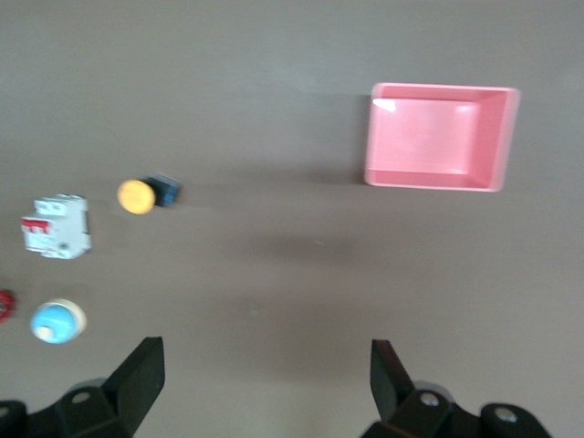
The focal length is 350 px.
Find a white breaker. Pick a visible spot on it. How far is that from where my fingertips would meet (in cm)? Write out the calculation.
Where the fingertips would meet: pixel (271, 349), depth ≈ 16.4 cm
White breaker: pixel (56, 227), depth ≈ 44.1 cm
Forward = object depth − fingertip depth = 44.1 − 16.4 = 27.7 cm
Right of the fingertips ≈ -28.9 cm
Down from the fingertips ≈ -5.1 cm
Straight-line distance = √(forward² + right² + down²) = √(27.7² + (-28.9)² + (-5.1)²) = 40.4 cm
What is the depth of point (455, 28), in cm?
41.3
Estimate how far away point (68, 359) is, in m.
0.562
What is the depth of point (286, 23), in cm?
42.1
